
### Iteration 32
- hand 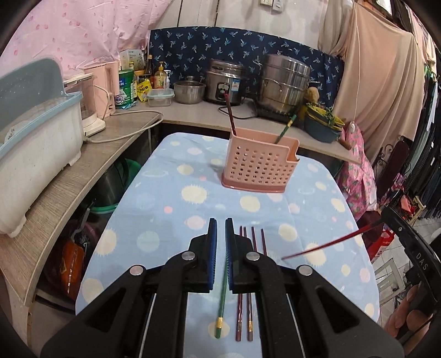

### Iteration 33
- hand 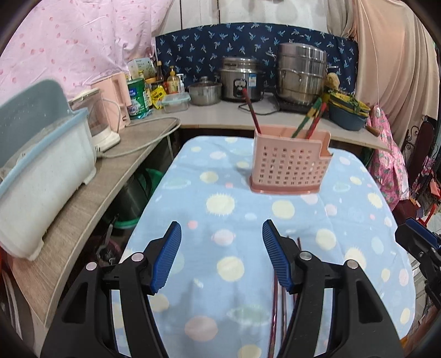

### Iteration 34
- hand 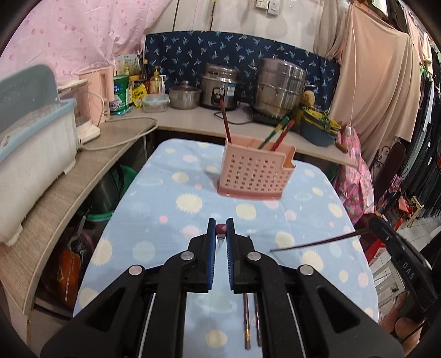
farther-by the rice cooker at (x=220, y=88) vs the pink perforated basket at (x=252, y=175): 0.428 m.
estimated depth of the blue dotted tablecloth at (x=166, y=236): 0.313 m.
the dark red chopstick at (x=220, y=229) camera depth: 0.123 m.
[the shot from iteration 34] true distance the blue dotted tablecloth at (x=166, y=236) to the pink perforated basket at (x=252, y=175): 0.240 m.
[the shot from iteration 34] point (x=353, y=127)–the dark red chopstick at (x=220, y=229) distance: 1.425 m.
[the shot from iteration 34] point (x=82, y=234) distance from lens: 0.432 m.
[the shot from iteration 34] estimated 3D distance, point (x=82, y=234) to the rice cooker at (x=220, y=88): 0.937 m.
